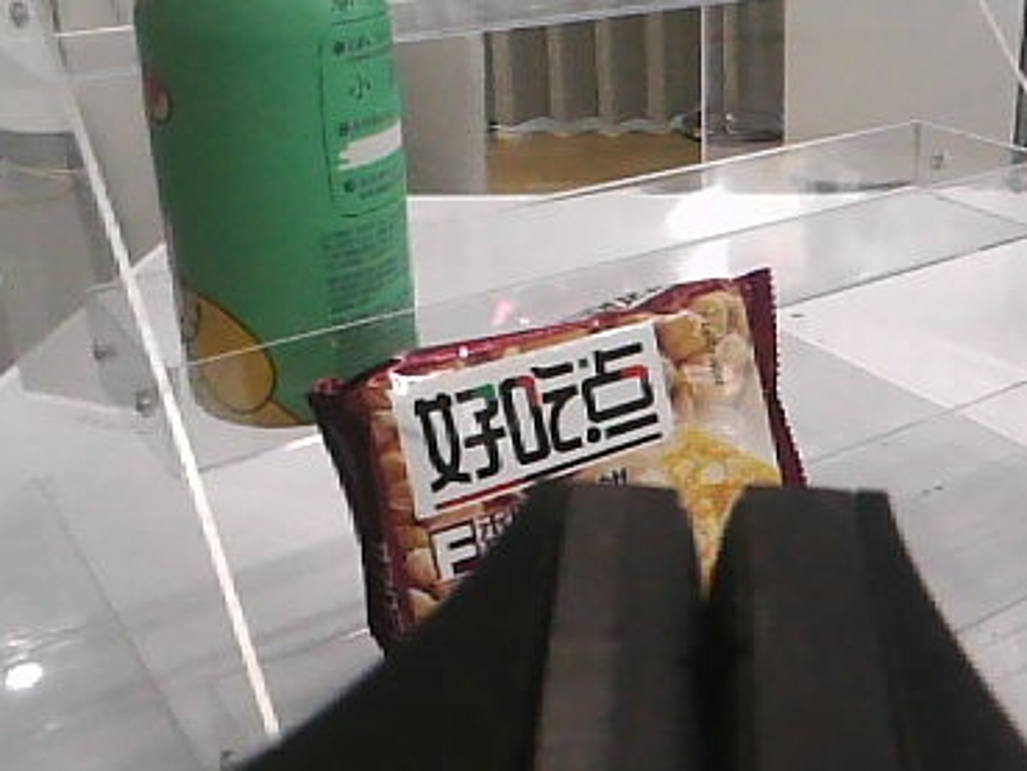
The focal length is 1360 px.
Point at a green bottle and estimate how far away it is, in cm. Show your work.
Position in the image: (260, 6)
Edge pixels: (139, 55), (391, 25)
Apparent span = √((391 − 139)² + (55 − 25)²) = 254 px
Physical span ≈ 6.4 cm
Distance = focal length × physical span / apparent span = 1360 × 6.4 / 254 = 34.3 cm
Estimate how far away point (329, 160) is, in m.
0.362
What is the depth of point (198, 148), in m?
0.355
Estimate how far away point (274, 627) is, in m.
0.468
